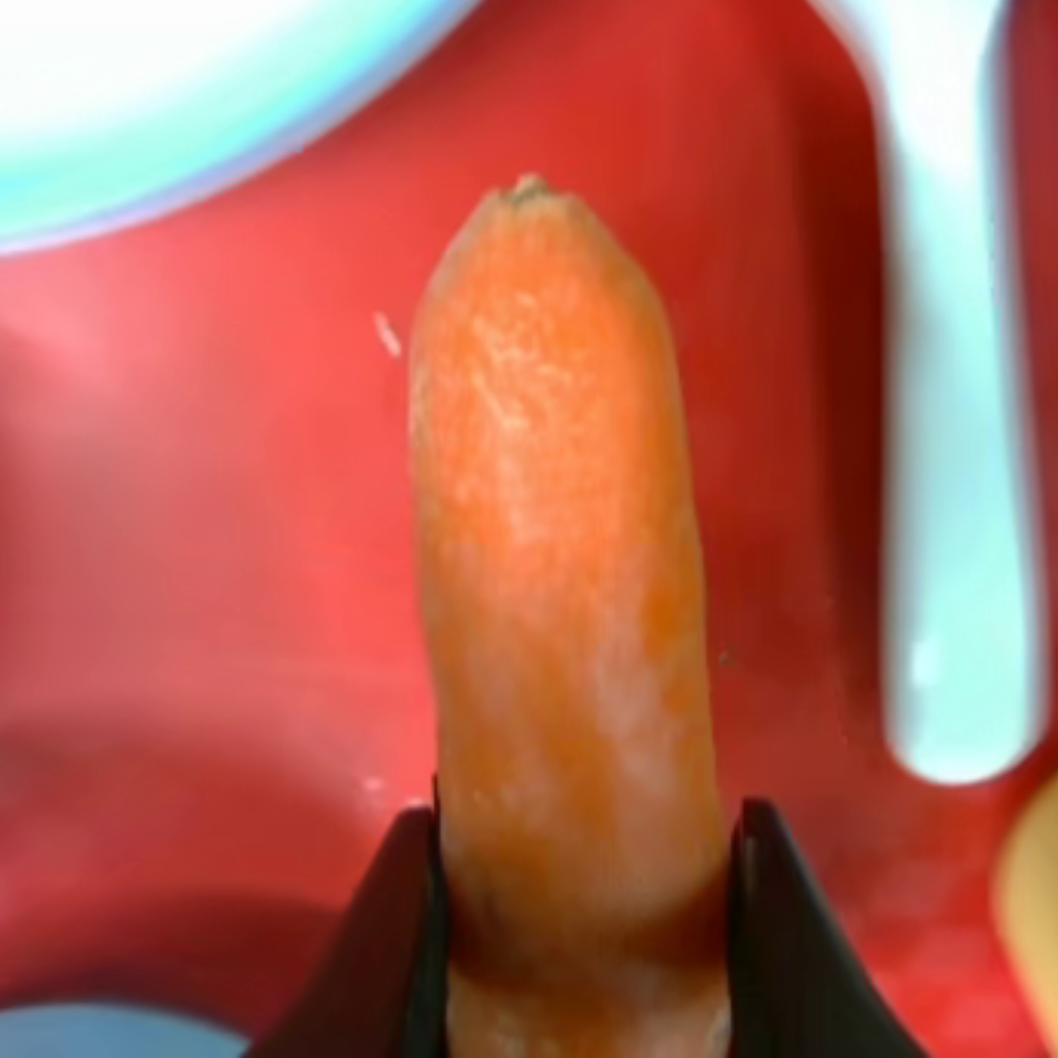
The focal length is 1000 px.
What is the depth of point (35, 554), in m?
0.132
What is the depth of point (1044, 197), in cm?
12.2
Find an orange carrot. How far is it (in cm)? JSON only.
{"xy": [551, 573], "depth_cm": 6.8}
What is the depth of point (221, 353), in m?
0.124
